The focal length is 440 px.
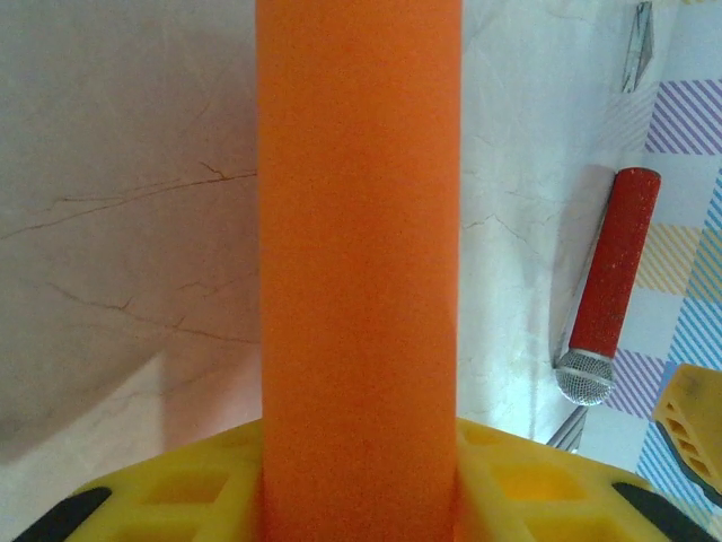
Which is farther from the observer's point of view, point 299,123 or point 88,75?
point 88,75

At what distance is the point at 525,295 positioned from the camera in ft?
1.027

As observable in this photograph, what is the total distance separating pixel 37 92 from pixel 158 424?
80 millimetres

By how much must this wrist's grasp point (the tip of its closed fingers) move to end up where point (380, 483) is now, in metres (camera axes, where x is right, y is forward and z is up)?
(0.003, -0.037, 0.009)

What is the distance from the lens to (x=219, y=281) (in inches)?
4.68

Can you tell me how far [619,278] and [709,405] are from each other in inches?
9.16

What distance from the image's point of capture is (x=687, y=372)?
203 mm

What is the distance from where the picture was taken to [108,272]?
0.318 feet

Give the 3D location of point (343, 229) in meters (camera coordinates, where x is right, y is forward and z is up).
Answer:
(-0.001, 0.053, 0.005)

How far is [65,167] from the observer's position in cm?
8.6

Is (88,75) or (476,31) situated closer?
(88,75)

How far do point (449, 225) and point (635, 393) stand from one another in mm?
691

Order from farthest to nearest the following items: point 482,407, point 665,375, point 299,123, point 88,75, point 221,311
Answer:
point 665,375 > point 482,407 > point 221,311 > point 88,75 > point 299,123

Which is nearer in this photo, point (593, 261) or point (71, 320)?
point (71, 320)

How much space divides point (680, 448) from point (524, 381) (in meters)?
0.147

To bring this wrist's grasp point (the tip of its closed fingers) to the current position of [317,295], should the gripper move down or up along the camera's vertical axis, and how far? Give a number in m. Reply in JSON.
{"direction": "up", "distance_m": 0.032}

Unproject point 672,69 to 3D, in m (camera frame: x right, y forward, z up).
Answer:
(0.403, 0.555, 0.257)

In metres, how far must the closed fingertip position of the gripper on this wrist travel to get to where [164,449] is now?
0.059

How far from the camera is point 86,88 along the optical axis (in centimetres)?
8.6

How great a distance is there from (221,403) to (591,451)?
2.265 ft

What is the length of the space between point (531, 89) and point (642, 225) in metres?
0.251

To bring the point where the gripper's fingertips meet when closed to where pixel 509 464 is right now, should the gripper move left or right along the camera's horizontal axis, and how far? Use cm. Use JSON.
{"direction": "right", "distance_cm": 2.4}

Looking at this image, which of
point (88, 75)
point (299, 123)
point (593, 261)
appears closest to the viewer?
point (299, 123)

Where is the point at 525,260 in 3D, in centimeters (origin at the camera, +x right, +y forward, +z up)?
(11.4, 29.7, 0.8)

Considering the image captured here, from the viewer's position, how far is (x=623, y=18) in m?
0.349

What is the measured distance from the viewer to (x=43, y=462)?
9.5cm

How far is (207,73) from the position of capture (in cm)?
10.3
